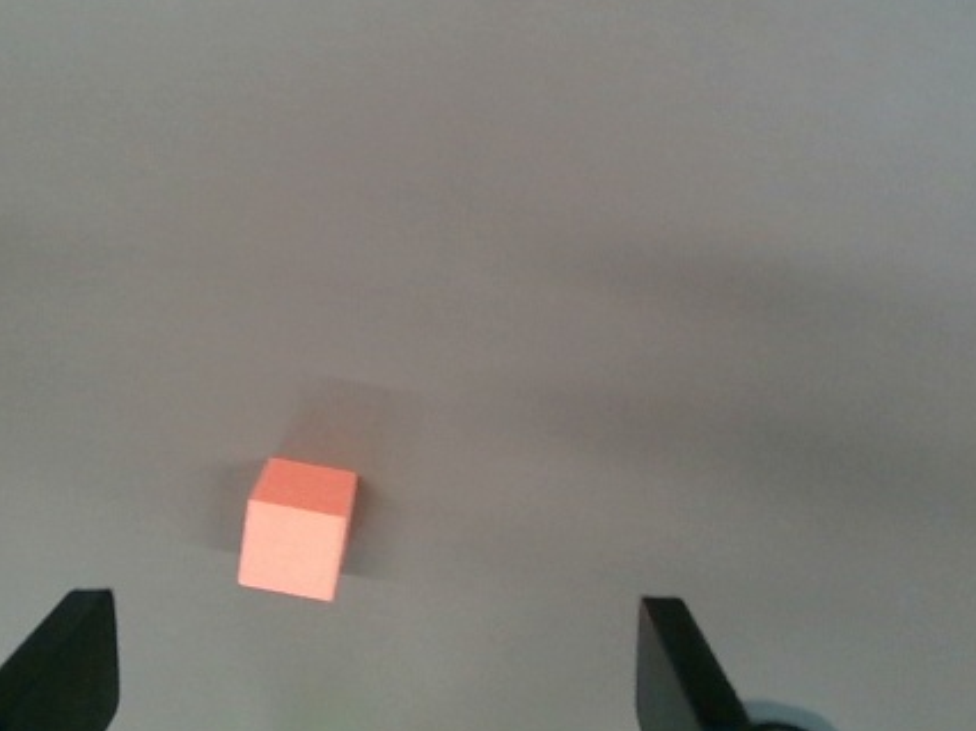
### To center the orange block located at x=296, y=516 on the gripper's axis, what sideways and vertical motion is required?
Left 0.076 m; down 0.124 m.

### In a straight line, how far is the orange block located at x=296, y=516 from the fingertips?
Around 0.400 m.

